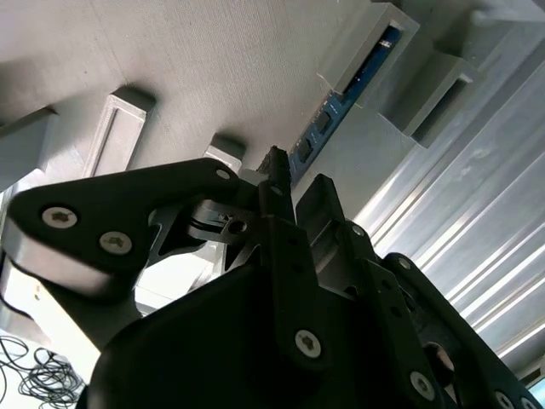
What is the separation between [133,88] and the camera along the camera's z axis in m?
0.152

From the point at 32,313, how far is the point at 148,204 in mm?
35

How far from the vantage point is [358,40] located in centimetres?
12.9

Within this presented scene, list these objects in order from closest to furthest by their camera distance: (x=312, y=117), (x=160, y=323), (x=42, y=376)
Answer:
(x=160, y=323)
(x=312, y=117)
(x=42, y=376)

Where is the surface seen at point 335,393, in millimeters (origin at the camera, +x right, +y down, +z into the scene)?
(12, 37, 65)

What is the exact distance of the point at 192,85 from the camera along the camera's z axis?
152 millimetres

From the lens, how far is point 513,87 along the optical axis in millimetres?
160

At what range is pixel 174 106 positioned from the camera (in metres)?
0.157

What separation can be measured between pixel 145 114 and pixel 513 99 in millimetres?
175

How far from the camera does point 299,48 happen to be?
0.478 feet

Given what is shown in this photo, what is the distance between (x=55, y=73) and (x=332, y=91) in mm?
124

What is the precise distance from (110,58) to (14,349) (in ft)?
5.403

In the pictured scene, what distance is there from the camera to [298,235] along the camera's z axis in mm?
97

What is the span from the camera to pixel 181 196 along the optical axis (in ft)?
0.318

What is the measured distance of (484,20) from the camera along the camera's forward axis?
142mm

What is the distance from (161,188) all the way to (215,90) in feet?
0.248

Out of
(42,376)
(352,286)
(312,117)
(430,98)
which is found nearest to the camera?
(352,286)

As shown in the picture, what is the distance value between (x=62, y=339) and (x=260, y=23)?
0.131 meters

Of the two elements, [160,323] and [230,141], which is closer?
[160,323]

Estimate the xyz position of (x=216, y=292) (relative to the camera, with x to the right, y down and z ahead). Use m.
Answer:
(-0.012, 0.020, 0.075)

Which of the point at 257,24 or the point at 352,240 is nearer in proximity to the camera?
the point at 352,240

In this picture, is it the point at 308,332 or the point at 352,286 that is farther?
the point at 352,286

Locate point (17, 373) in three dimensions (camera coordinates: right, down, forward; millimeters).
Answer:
(-1063, 719, 1398)
